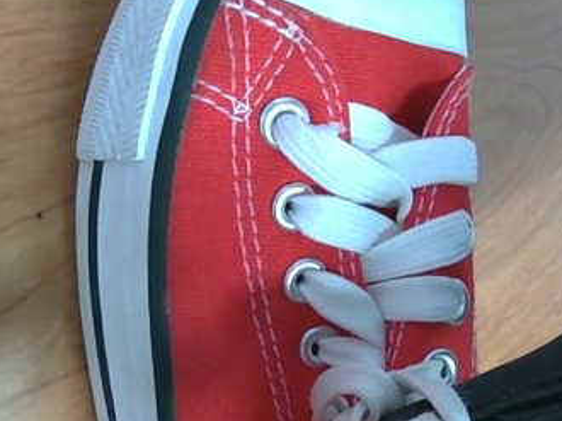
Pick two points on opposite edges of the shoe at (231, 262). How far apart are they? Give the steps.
Actual span ≈ 7.9 cm
Edge pixels: (79, 266), (469, 257)
Apparent span = √((469 - 79)² + (266 - 257)²) = 390 px
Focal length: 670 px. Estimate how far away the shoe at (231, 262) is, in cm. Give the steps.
Depth = focal length × actual span / apparent span = 670 × 7.9 / 390 = 13.6 cm
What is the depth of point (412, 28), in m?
0.137
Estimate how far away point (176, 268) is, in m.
0.119
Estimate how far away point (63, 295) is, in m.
0.134
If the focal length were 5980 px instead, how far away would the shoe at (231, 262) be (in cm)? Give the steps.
Depth = focal length × actual span / apparent span = 5980 × 7.9 / 390 = 121.1 cm
